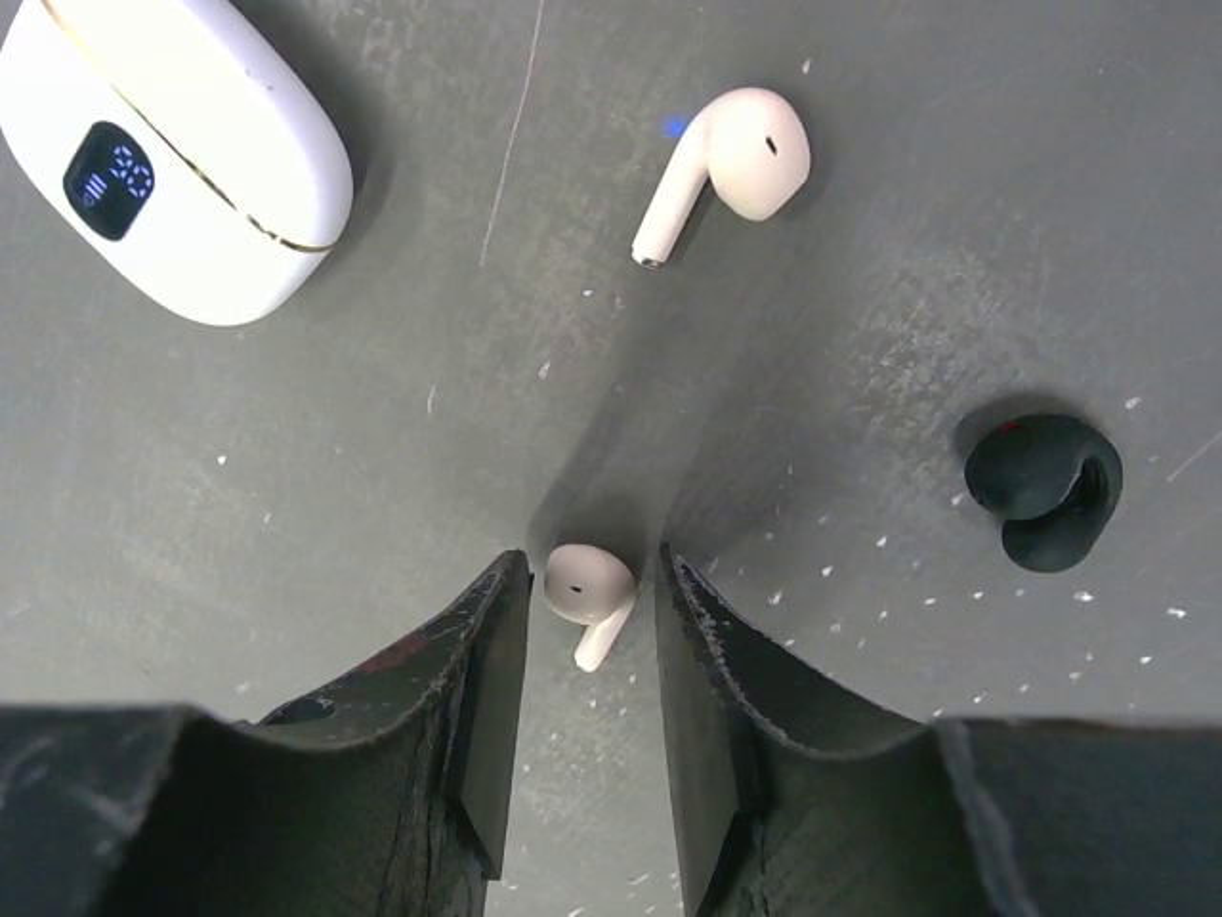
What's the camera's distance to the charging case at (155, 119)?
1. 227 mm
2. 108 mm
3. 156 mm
2
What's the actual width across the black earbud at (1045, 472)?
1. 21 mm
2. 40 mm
1
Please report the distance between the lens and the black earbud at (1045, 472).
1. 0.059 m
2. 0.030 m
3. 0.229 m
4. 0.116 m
4
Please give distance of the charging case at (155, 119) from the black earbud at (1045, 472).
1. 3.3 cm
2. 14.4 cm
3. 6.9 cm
2
